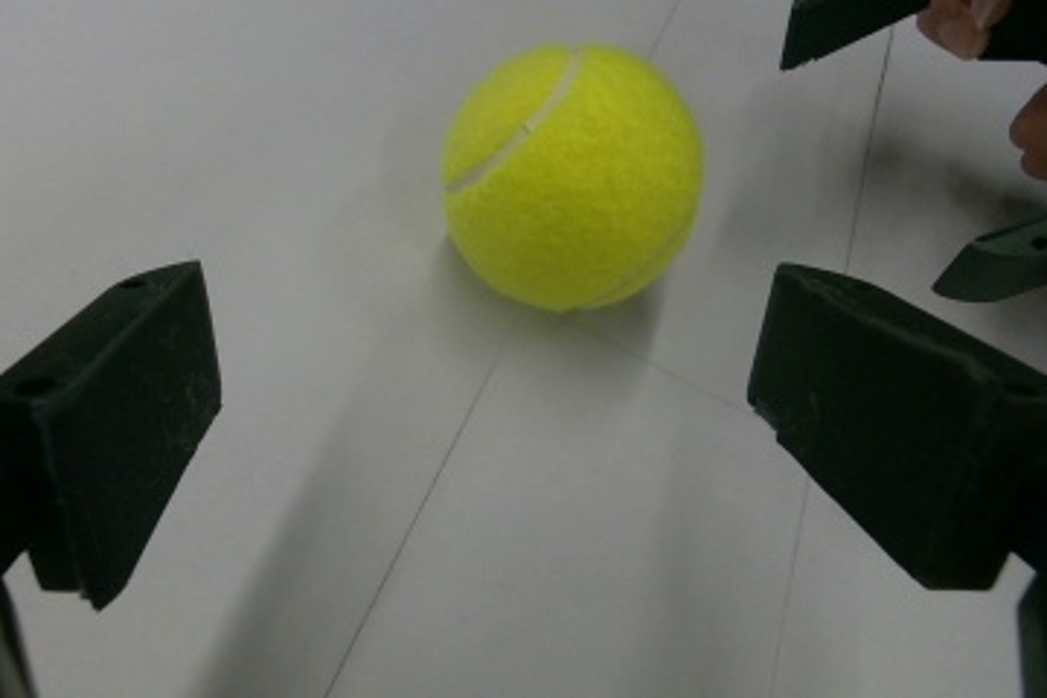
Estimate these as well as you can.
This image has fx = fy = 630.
1. Width across the fuzzy yellow-green tennis ball, please. Tell me briefly.
Something like 6.1 cm.
2. The fuzzy yellow-green tennis ball is how far from the camera? Tell me briefly.
Estimated at 13.6 cm.
